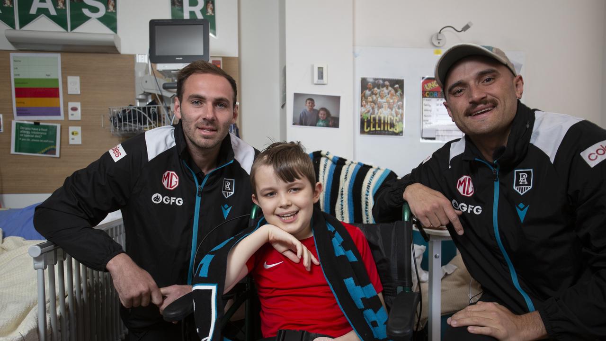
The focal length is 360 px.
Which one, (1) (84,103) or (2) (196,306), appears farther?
(1) (84,103)

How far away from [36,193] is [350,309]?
2978 mm

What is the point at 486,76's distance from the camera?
1326 mm

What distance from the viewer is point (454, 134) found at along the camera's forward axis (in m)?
3.10

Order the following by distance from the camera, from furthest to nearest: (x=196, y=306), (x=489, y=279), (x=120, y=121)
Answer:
1. (x=120, y=121)
2. (x=489, y=279)
3. (x=196, y=306)

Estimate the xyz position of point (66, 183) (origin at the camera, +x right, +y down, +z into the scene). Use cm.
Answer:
(-95, 5, 144)

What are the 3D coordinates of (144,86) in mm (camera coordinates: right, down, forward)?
(-1242, -653, 2811)

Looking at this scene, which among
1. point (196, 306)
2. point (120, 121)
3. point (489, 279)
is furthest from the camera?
point (120, 121)

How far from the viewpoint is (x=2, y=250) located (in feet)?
6.29

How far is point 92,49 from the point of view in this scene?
2.93 metres

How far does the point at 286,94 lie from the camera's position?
8.92 feet

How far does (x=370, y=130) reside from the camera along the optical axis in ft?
9.80

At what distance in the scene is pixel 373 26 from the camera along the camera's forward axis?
301cm

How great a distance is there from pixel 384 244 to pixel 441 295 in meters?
0.65

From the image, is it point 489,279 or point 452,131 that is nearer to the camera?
point 489,279

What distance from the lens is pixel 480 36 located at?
310cm

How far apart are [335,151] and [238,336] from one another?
1.63m

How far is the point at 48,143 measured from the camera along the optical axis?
116 inches

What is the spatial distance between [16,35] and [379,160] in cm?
298

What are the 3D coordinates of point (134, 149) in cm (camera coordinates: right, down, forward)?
(-72, -9, 153)

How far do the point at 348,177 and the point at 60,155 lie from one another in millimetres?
2547

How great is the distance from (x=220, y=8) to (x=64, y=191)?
2195 millimetres

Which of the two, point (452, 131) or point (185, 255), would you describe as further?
point (452, 131)
